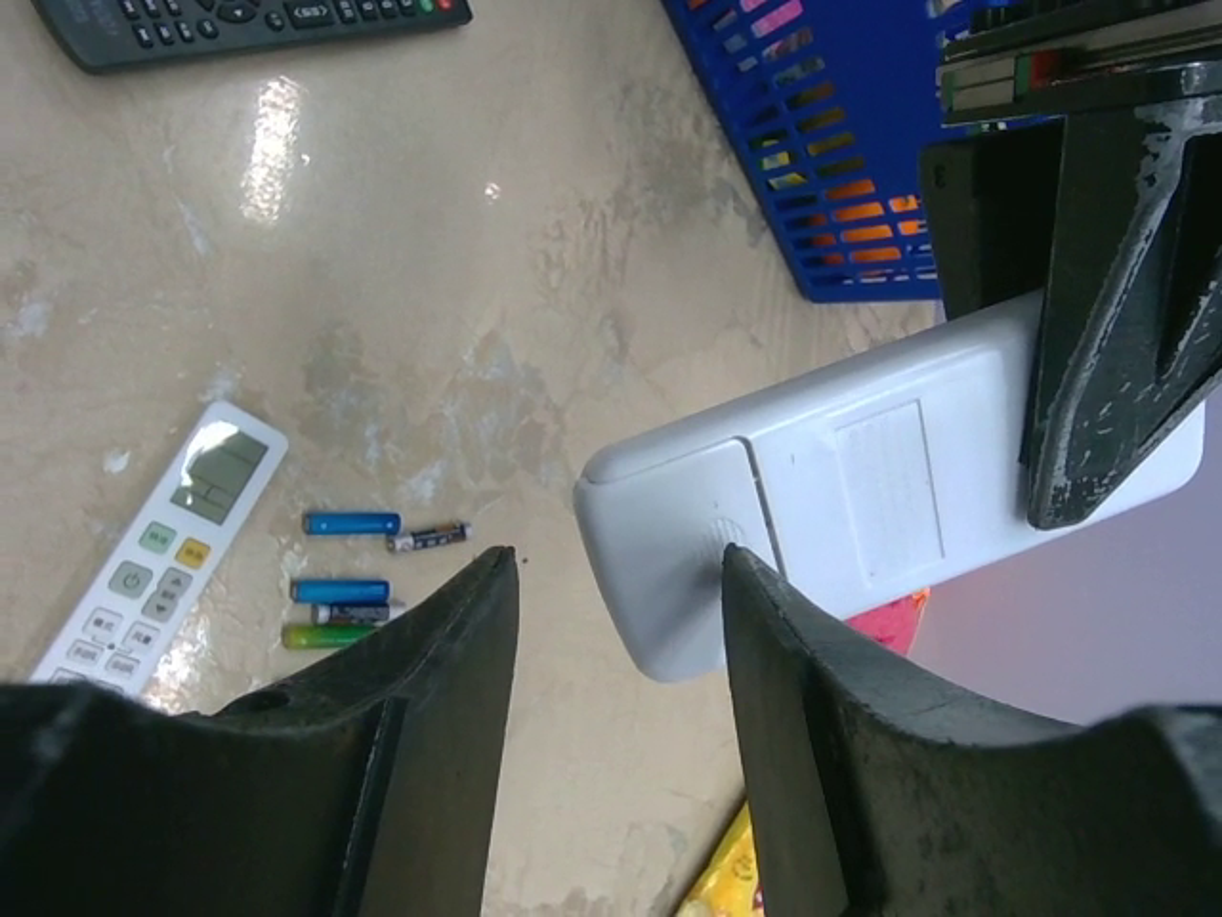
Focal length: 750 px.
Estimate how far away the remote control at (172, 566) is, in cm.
27.1
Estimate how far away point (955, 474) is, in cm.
15.2
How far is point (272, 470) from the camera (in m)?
0.315
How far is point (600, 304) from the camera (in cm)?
44.5
